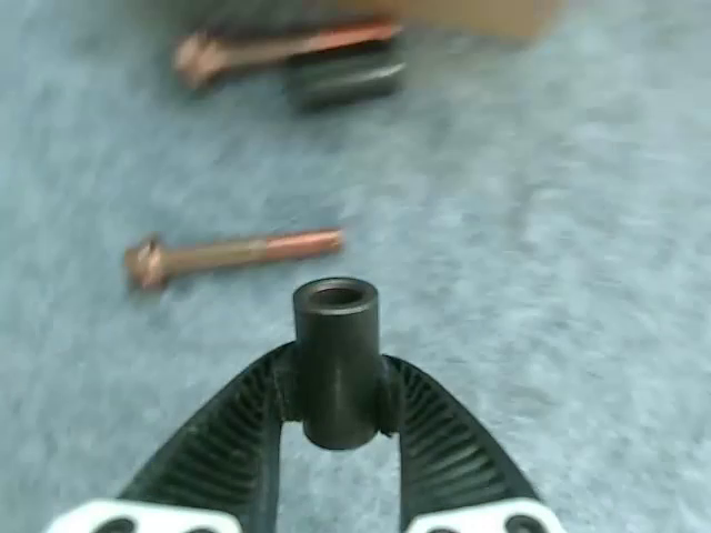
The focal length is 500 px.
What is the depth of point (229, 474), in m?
0.084
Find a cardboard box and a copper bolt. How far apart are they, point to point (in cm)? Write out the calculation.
Cardboard box: pixel (519, 19), depth ≈ 16.5 cm
Copper bolt: pixel (151, 263), depth ≈ 17.3 cm
Gap across the image ≈ 14.8 cm
Depth gap = 17.3 - 16.5 = 0.8 cm
Total distance = √(gap across the image² + depth gap²) = √(14.8² + 0.8²) = 14.8 cm
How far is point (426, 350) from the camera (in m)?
0.182
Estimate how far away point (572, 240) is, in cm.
18.0
